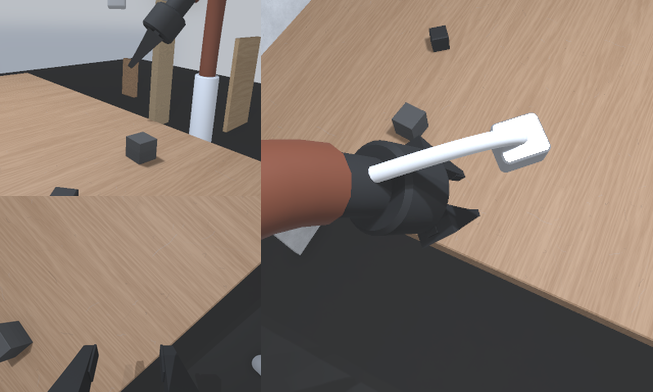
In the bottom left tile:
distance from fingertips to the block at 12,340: 20.6 centimetres.
